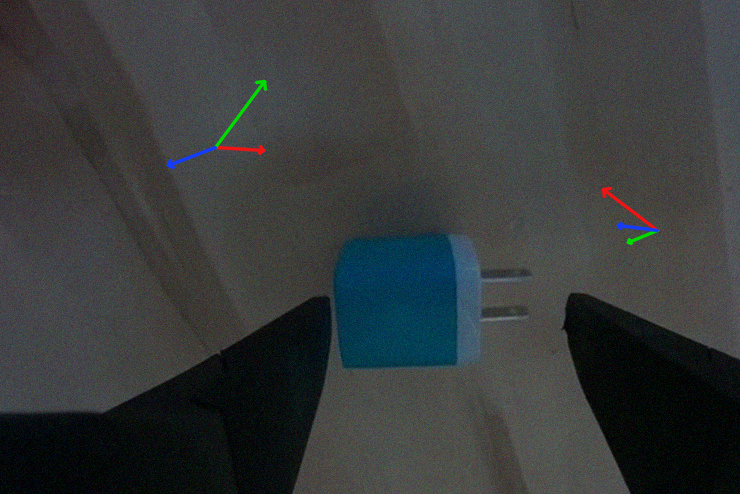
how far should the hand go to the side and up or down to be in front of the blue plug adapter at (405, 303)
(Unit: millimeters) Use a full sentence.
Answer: The planar move that aligns the end effector with the blue plug adapter at (405, 303) is 14 mm to the left and 1 mm up.
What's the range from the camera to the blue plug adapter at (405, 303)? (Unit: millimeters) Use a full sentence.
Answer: Relative to the camera, the blue plug adapter at (405, 303) sits at a depth of 117 mm.
